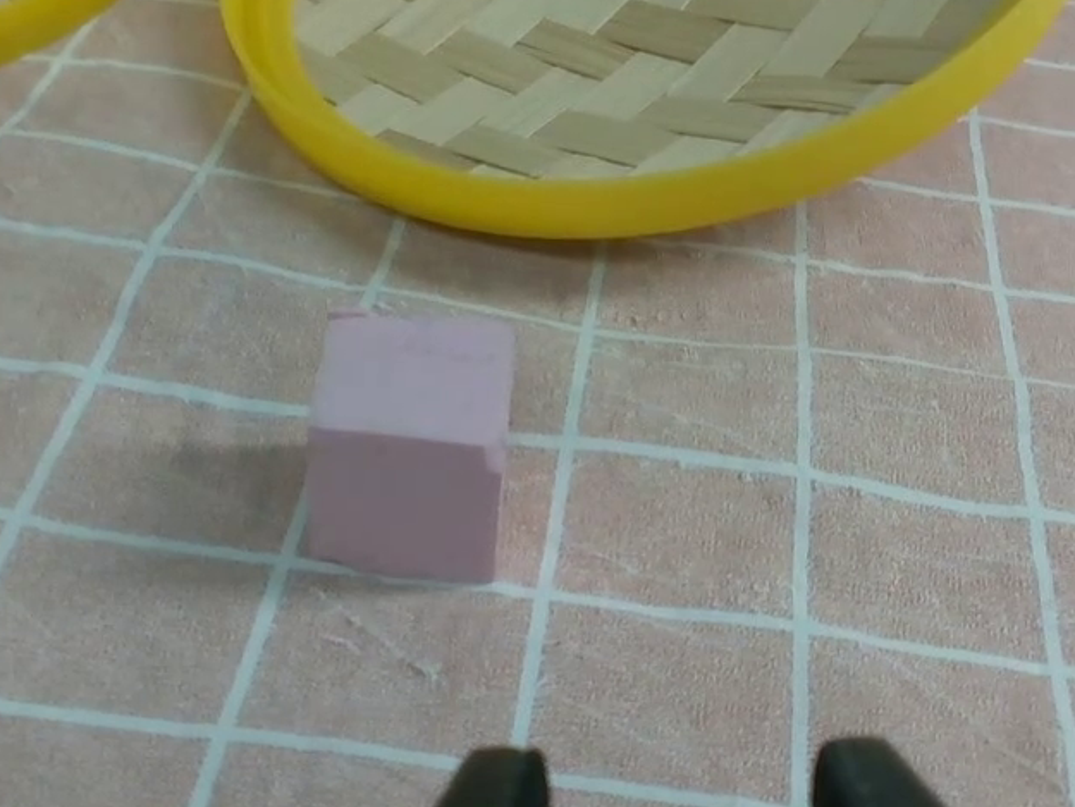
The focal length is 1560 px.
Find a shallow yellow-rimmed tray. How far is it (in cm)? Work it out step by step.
Position in the image: (602, 21)
Endpoints: (226, 24), (1048, 24)
Span in the image = 1048 − 226 = 822 px
Physical span ≈ 20.4 cm
Depth = focal length × physical span ÷ span in the image = 1560 × 20.4 ÷ 822 = 38.7 cm
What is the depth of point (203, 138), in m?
0.387
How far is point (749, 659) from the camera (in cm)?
28.2
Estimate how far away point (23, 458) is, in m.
0.300
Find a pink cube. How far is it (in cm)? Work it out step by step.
Position in the image: (411, 408)
Endpoints: (394, 576), (420, 320)
Span in the image = √((420 − 394)² + (576 − 320)²) = 257 px
Physical span ≈ 4.7 cm
Depth = focal length × physical span ÷ span in the image = 1560 × 4.7 ÷ 257 = 28.5 cm
